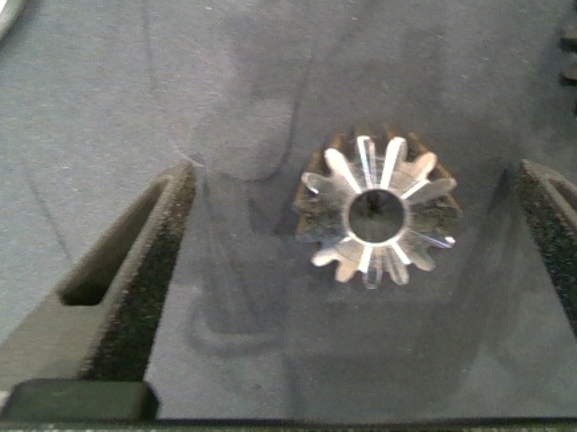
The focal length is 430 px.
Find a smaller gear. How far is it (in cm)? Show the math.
Pixel: (395, 212)
Opposite edges: (301, 216), (455, 202)
Span in pixels = √((455 − 301)² + (216 − 202)²) = 155 px
True span ≈ 3.8 cm
Distance = focal length × true span ÷ span in pixels = 430 × 3.8 ÷ 155 = 10.5 cm
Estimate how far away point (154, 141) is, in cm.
13.0
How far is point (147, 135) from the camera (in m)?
0.130
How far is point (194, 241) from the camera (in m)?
0.142
